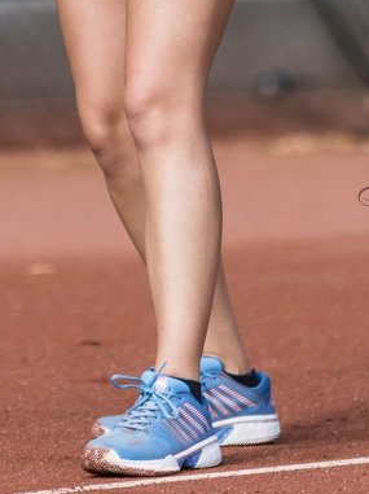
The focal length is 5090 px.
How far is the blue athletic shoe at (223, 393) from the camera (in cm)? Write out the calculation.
Edge pixels: (100, 418), (279, 437)
Physical size across the line of sight ≈ 31.3 cm
Size in pixels = √((279 - 100)² + (437 - 418)²) = 180 px
Distance from the camera = focal length × physical size / size in pixels = 5090 × 31.3 / 180 = 885.1 cm
